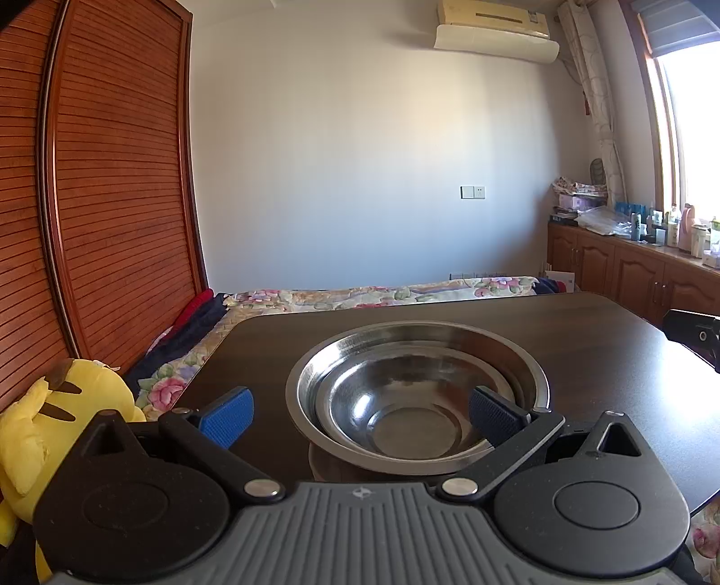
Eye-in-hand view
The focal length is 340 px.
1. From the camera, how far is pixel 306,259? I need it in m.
2.166
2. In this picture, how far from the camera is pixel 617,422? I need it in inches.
3.0
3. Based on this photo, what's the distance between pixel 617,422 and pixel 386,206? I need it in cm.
209.1
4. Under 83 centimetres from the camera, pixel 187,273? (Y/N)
N
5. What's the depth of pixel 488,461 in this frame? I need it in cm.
7.0
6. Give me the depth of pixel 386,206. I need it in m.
2.043
